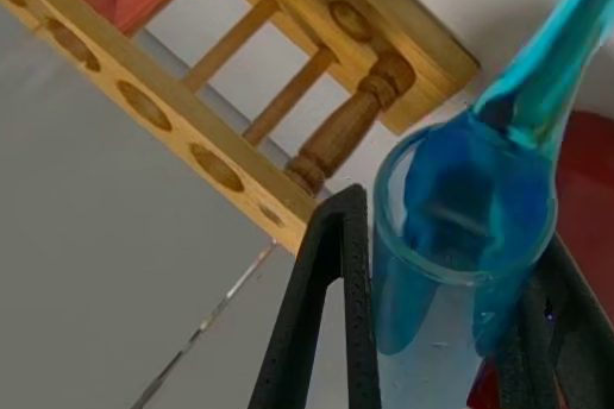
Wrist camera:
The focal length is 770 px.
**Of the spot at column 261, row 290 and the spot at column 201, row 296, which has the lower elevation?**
It's the spot at column 261, row 290.

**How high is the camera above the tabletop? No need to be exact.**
It's 0.15 metres up.

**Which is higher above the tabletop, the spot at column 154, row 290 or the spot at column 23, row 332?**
The spot at column 23, row 332 is higher.

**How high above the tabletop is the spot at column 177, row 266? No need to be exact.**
Its height is 0.09 metres.

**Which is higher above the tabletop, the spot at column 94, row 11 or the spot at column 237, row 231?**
It's the spot at column 94, row 11.

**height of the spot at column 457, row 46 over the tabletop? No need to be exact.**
It's 0.00 metres up.

